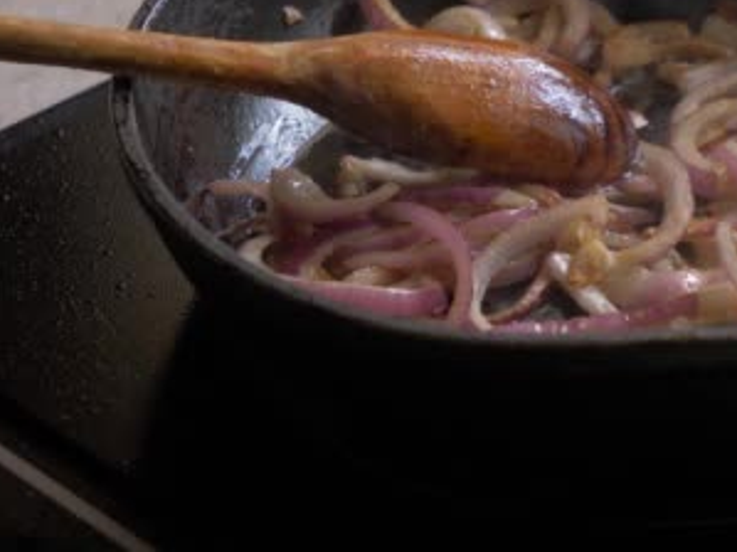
The camera depth at point (112, 6) is 84.2 cm.
From the lens, the pan rim is about 50.1 cm away.
The distance between the lens and point (533, 213) is 63.9 cm.
The camera sees the food in pan at a depth of 65.8 cm.
The actual distance between the pan rim at pixel (723, 333) and the browned onion piece at pixel (316, 200) is close to 17.5 cm.
The z-distance from the camera to the browned onion piece at pixel (316, 200) is 64.7 cm.
